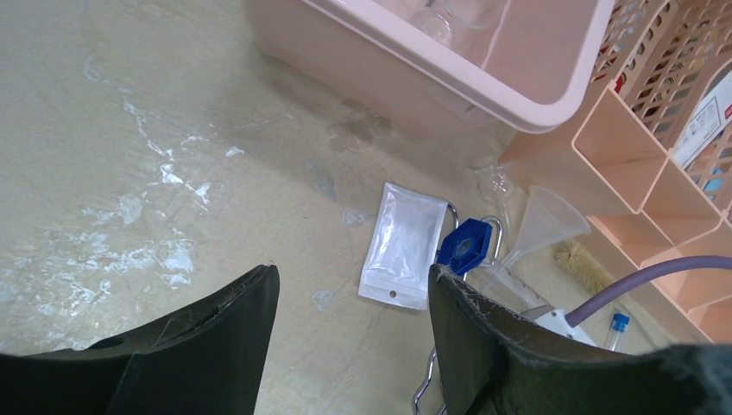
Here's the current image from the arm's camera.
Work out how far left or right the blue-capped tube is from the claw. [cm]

26.5 cm to the right, approximately.

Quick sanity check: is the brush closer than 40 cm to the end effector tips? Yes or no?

yes

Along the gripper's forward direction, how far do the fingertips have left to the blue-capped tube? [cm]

Approx. 8.9 cm.

